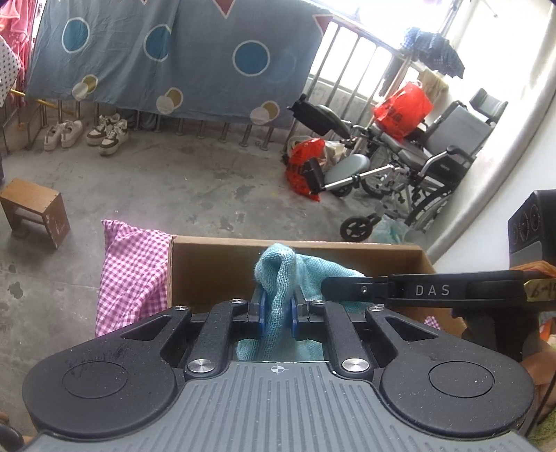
The estimated depth of pixel (456,51) from the camera is 0.851 meters.
Taking the teal woven cloth at (278,278) as the reference, pixel (470,95) is farther away by 1.054 meters.
From the viewpoint of this photo, pixel (237,269) is 0.266 meters away.
